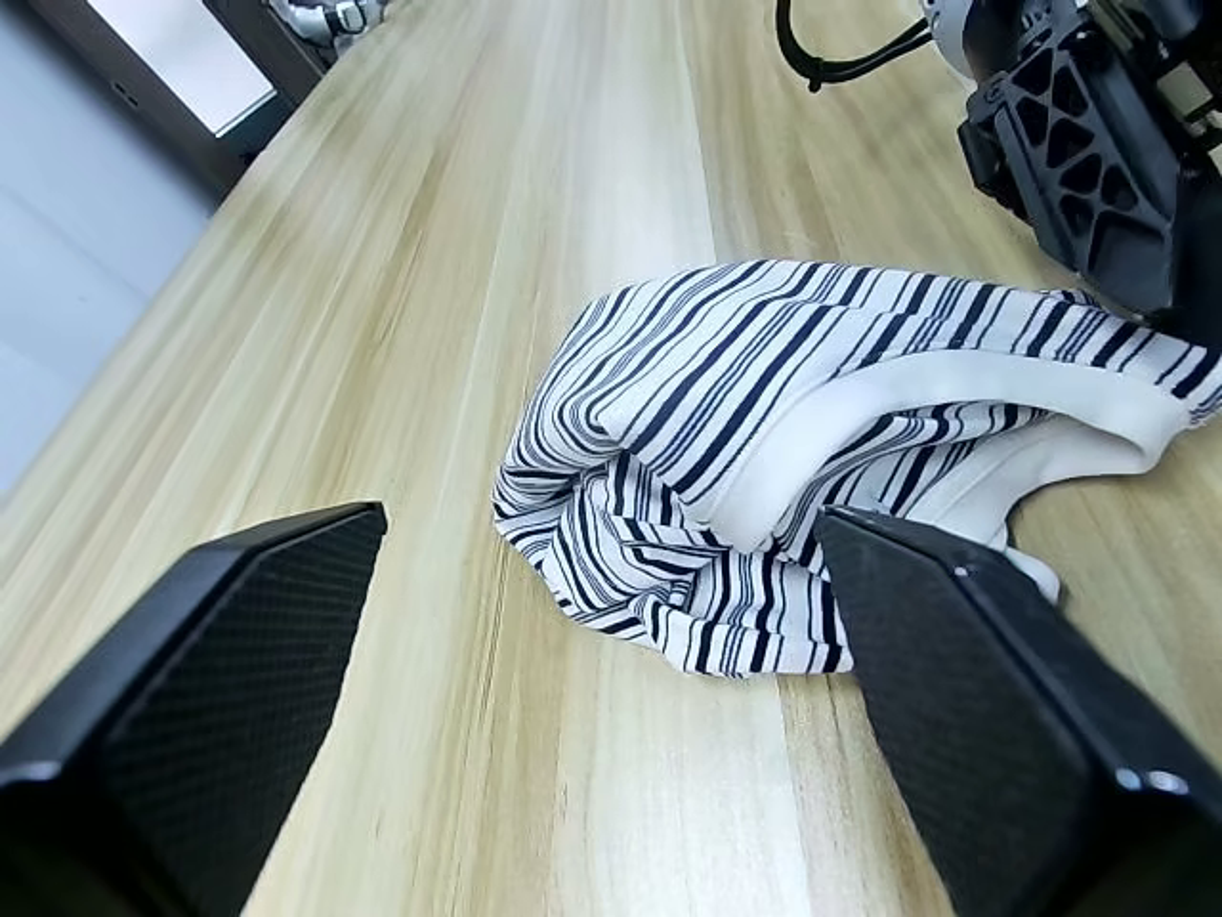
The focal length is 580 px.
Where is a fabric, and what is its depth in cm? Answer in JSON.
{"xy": [715, 402], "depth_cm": 16.3}
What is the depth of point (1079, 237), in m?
0.17
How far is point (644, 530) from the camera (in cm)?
19.5
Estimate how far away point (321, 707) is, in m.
0.08
